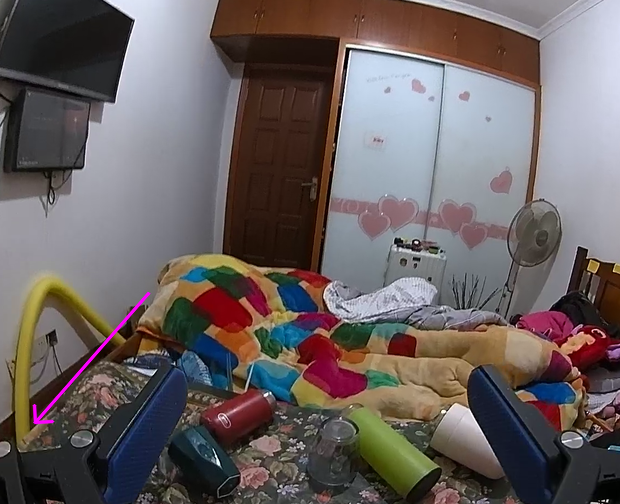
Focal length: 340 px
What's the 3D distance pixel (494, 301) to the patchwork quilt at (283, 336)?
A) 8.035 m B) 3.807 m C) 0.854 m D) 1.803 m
D
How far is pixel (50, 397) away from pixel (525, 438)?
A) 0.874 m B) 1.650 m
B
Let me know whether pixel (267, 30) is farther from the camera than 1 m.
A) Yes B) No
A
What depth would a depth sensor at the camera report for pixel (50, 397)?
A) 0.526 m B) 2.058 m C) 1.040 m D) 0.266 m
C
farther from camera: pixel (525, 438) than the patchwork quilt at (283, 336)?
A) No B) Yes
A
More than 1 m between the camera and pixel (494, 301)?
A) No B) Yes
B
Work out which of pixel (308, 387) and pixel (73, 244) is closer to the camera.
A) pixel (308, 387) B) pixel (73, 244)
A
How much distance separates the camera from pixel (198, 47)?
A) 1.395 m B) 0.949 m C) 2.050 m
C
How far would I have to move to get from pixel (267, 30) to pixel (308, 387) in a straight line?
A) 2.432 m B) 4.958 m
A
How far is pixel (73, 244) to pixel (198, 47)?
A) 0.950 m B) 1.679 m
B
